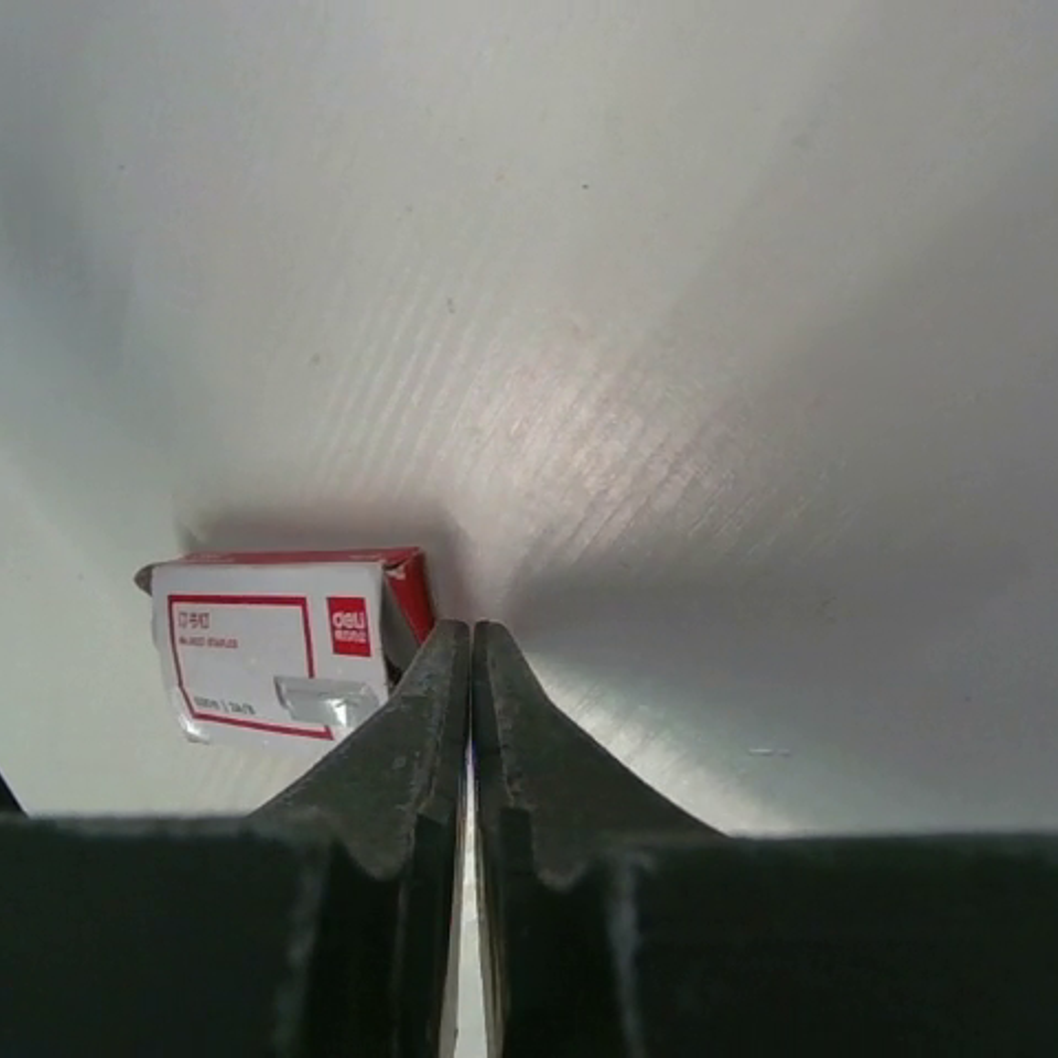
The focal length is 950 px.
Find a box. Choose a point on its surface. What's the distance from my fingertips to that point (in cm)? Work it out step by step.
Where the fingertips would meet: pixel (468, 639), depth ≈ 14.9 cm
Box: pixel (294, 629), depth ≈ 16.4 cm
Ahead = object depth − fingertip depth = 16.4 − 14.9 = 1.5 cm
Right of the fingertips ≈ -3.0 cm
Down from the fingertips ≈ 0.0 cm
Total distance = √(ahead² + right² + down²) = √(1.5² + (-3.0)² + 0.0²) = 3.4 cm
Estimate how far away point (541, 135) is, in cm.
12.4
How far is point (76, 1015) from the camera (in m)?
0.030
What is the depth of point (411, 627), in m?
0.156
